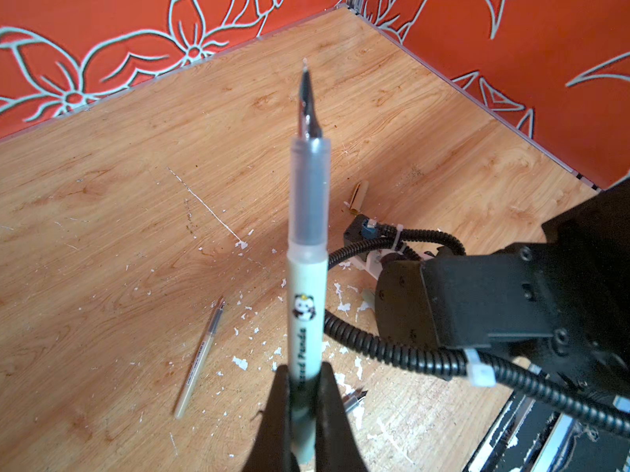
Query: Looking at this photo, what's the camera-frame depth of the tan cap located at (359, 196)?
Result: 419 mm
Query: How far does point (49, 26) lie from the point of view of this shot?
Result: 358 mm
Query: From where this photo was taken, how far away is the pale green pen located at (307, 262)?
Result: 73 mm
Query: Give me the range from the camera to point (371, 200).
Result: 427 mm
